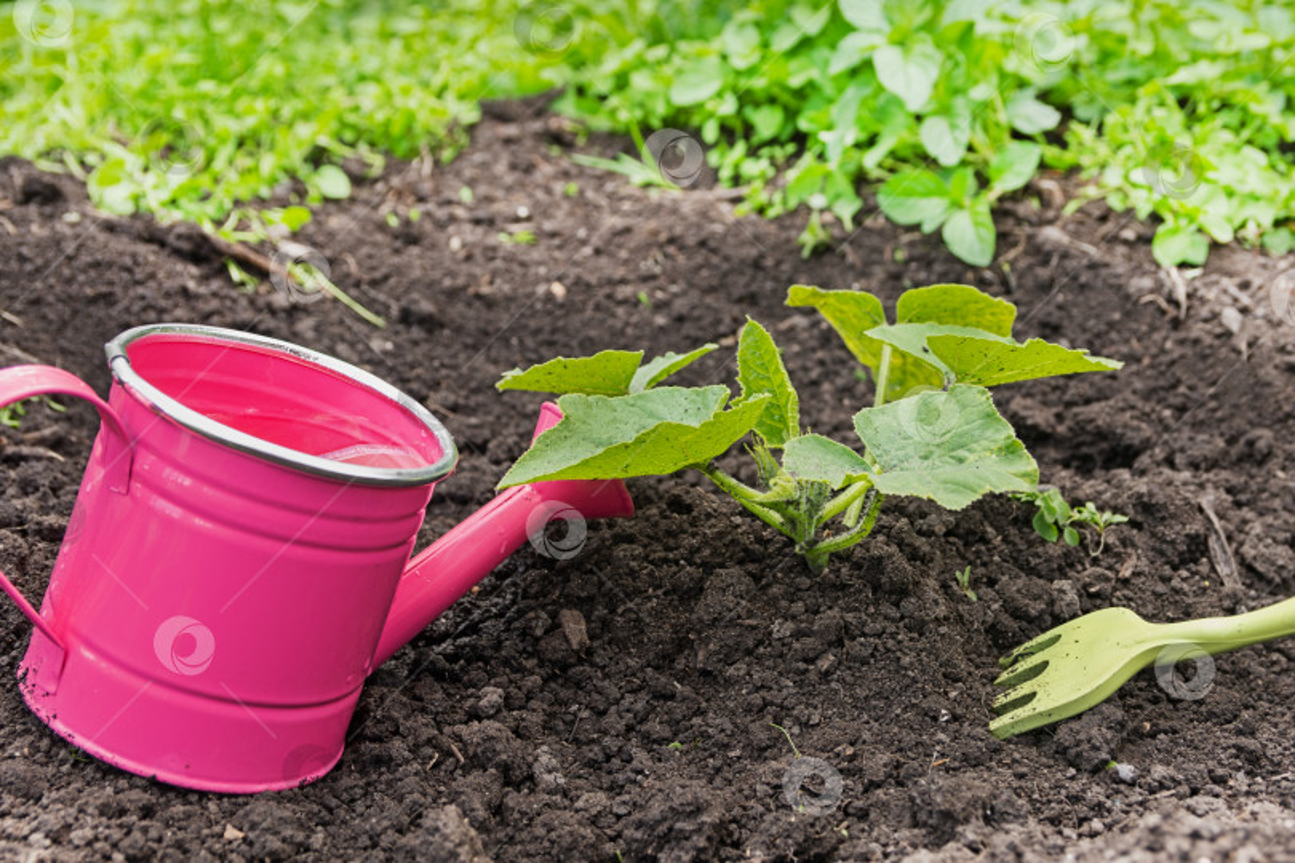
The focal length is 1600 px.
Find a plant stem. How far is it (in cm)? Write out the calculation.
Position in the image: (749, 499)
Edges: (699, 465), (795, 534)
Apparent size = √((795 − 699)² + (534 − 465)²) = 118 px
True size ≈ 4.7 cm
Depth = focal length × true size ÷ apparent size = 1600 × 4.7 ÷ 118 = 63.7 cm
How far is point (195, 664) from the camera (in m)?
0.554
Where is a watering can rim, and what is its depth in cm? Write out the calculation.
Position in the image: (270, 448)
Edges: (104, 352), (453, 464)
Apparent size = √((453 − 104)² + (464 − 352)²) = 367 px
True size ≈ 12.3 cm
Depth = focal length × true size ÷ apparent size = 1600 × 12.3 ÷ 367 = 53.6 cm
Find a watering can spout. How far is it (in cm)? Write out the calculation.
Position in the image: (494, 544)
Edges: (373, 659), (616, 480)
Apparent size = √((616 − 373)² + (659 − 480)²) = 302 px
True size ≈ 12.0 cm
Depth = focal length × true size ÷ apparent size = 1600 × 12.0 ÷ 302 = 63.6 cm
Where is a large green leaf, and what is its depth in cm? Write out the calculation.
Position in the image: (637, 433)
Edges: (499, 485), (765, 405)
Apparent size = √((765 − 499)² + (485 − 405)²) = 278 px
True size ≈ 10.2 cm
Depth = focal length × true size ÷ apparent size = 1600 × 10.2 ÷ 278 = 58.7 cm
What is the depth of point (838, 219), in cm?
91.8
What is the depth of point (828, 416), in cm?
81.5
